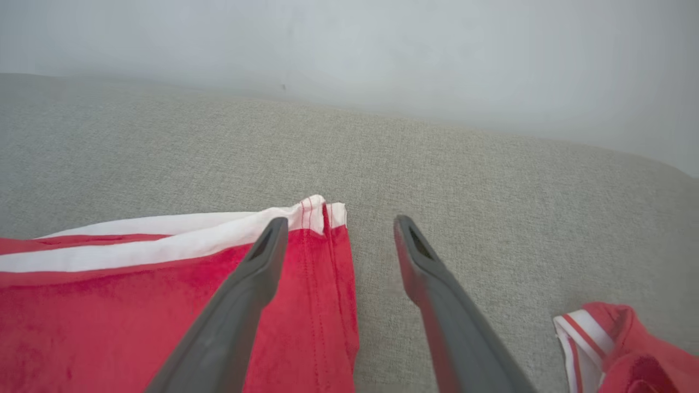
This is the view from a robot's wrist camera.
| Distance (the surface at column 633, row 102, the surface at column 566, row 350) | 40 cm |
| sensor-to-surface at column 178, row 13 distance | 36 cm |
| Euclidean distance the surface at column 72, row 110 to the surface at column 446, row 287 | 42 cm |
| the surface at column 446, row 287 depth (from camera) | 8 cm |
